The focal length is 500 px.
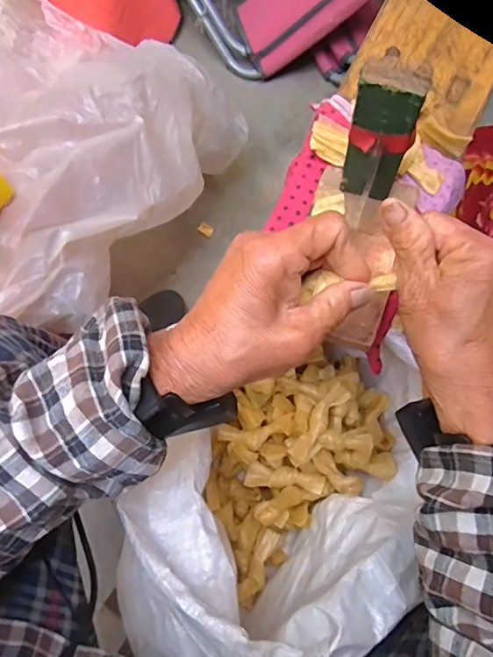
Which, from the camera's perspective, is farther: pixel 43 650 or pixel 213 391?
pixel 43 650

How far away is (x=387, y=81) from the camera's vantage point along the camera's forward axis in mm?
285

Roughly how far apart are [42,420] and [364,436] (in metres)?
0.293

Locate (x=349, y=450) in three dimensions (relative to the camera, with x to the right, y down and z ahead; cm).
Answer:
(9.3, 11.0, 45.0)

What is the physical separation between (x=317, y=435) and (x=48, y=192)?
0.345 m

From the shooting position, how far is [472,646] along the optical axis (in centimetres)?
23.2

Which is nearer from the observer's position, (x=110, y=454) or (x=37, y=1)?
(x=110, y=454)

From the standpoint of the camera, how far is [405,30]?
450 millimetres

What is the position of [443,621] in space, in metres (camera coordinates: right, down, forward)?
(0.096, 0.143, 0.244)

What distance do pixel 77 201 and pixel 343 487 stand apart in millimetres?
381

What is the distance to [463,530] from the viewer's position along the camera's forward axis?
0.239 meters

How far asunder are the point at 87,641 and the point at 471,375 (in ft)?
1.038

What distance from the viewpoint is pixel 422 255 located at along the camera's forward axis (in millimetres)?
273

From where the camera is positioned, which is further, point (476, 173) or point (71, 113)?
point (476, 173)

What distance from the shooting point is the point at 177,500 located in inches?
14.83

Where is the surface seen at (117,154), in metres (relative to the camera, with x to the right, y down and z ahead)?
(-0.136, -0.183, 0.526)

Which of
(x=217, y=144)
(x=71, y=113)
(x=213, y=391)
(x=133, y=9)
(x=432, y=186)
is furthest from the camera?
(x=133, y=9)

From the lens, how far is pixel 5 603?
31.7 centimetres

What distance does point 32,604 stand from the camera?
1.064 feet

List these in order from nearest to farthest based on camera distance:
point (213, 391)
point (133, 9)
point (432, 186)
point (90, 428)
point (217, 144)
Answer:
1. point (90, 428)
2. point (213, 391)
3. point (432, 186)
4. point (217, 144)
5. point (133, 9)

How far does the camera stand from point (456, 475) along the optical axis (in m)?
0.250

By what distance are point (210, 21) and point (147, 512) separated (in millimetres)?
835

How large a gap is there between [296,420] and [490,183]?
0.505 m
